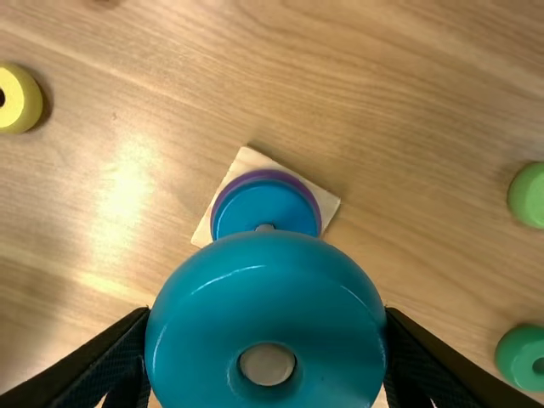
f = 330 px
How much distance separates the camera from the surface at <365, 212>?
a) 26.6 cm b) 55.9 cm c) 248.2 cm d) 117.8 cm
a)
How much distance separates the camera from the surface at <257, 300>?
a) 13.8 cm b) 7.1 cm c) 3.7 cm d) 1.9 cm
b)
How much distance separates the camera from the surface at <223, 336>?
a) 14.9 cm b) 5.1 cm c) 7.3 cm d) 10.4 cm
c)
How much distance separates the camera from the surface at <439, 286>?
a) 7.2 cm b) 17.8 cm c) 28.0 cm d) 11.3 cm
c)
